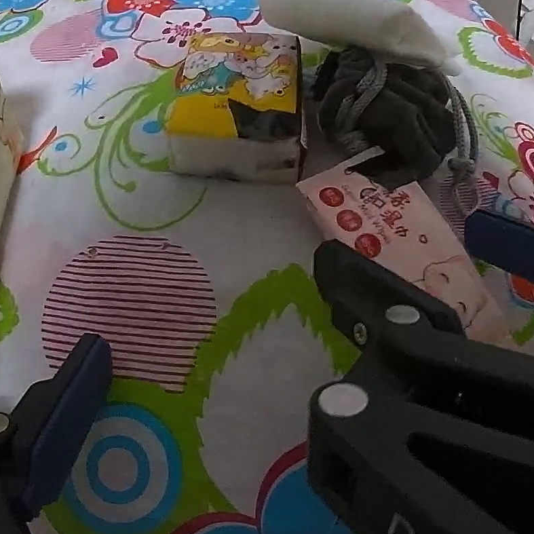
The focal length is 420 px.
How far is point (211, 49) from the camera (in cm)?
16.7
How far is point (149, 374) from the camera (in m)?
0.118
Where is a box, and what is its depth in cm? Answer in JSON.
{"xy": [234, 121], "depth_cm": 14.3}
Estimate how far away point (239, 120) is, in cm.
14.4
